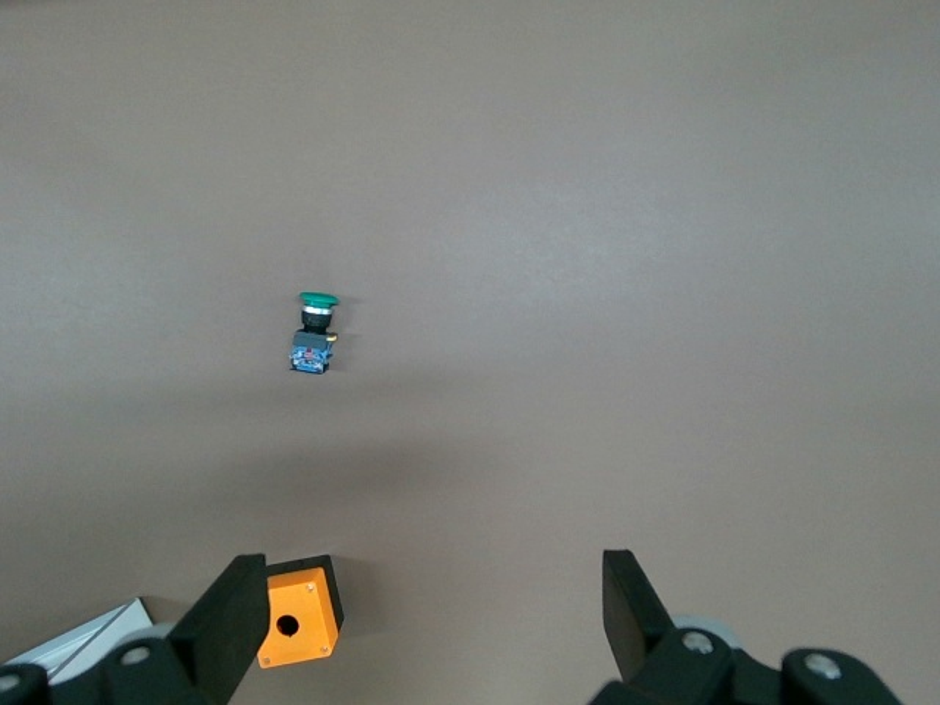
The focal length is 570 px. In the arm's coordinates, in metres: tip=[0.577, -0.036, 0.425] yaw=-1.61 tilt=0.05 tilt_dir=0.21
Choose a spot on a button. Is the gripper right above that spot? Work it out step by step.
Button: pixel (315, 329)
Going straight down, the gripper lands at: (464, 384)
Error right in the picture ~ -0.148 m
Error up in the picture ~ 0.059 m
Picture right, in the arm's axes = (cos(yaw), sin(yaw)) = (cos(-1.61), sin(-1.61)) = (-0.039, -0.999)
Picture up, in the arm's axes = (-sin(yaw), cos(yaw)) = (0.999, -0.039)
Move = error right * picture right + error up * picture up = -0.148 * (-0.039, -0.999) + 0.059 * (0.999, -0.039) = (0.065, 0.146) m
New position = tip + move = (0.577, -0.036) + (0.065, 0.146) = (0.642, 0.110) m
Length of the move = sqrt(0.065**2 + 0.146**2) = 0.160 m
Lined up (within 0.02 m)? 0.160 >= 0.02, so no
